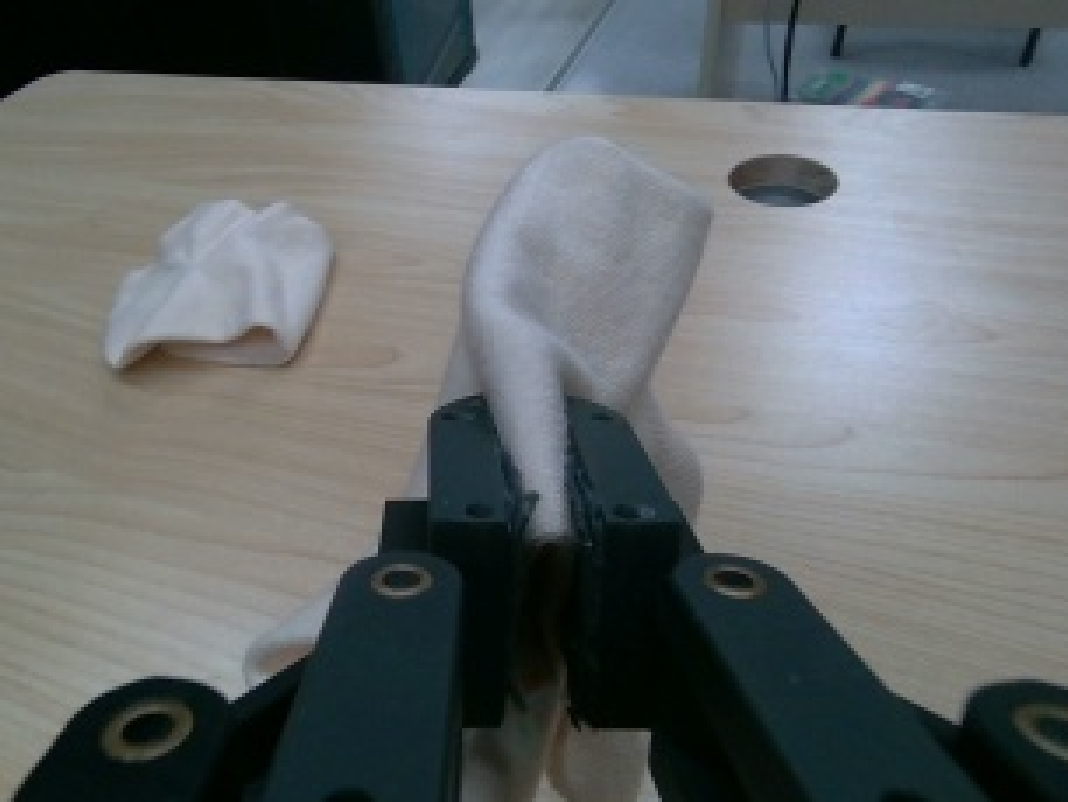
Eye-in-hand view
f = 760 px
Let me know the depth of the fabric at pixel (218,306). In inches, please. About 12.2 inches from the camera.
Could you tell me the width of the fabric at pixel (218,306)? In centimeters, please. Somewhere near 9.5 centimeters.
